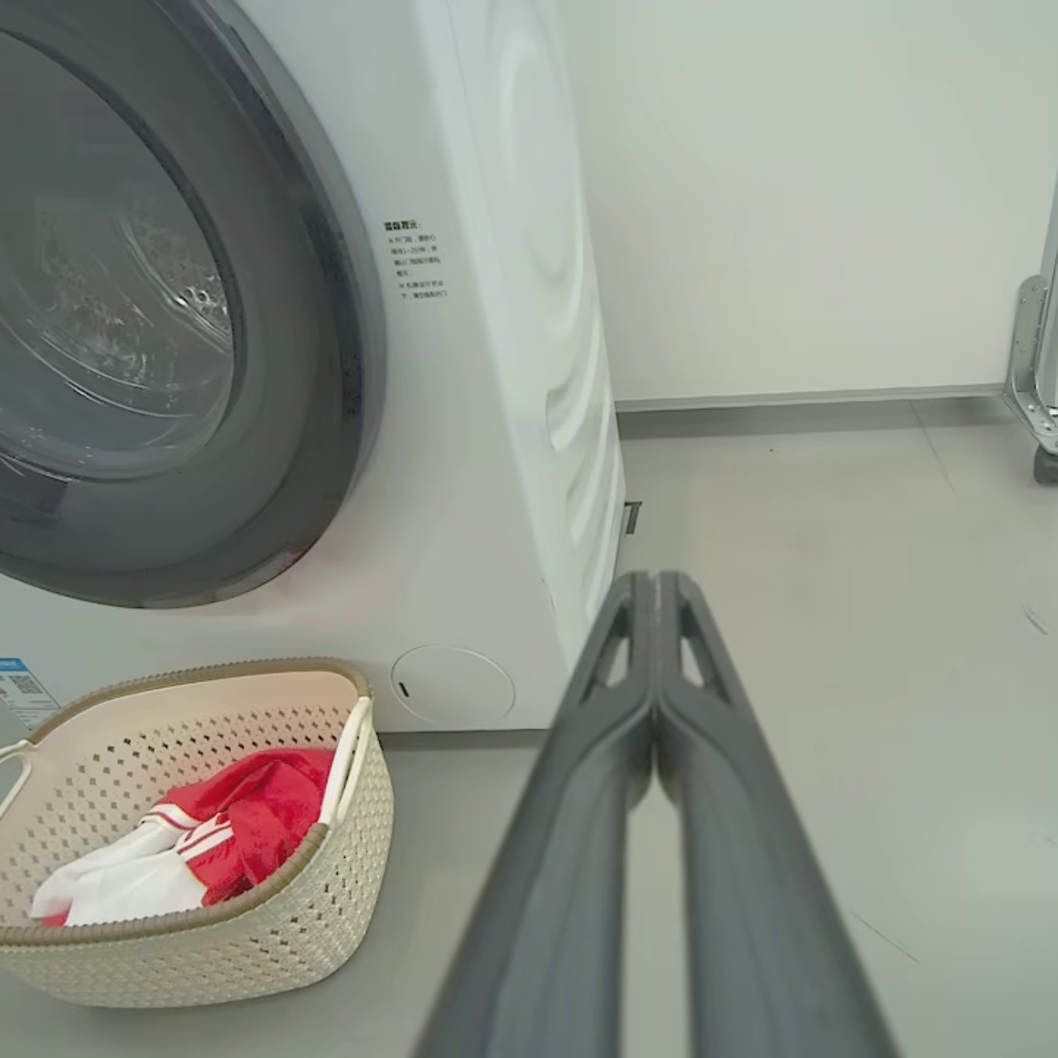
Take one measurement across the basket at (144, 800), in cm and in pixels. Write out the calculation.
True size ~ 25.5 cm
Opposite edges: (132, 681), (166, 1007)
Size in the image = sqrt((166 - 132)**2 + (1007 - 681)**2) = 328 px
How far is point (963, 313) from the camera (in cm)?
97.9
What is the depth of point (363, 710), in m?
0.548
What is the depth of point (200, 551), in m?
0.531
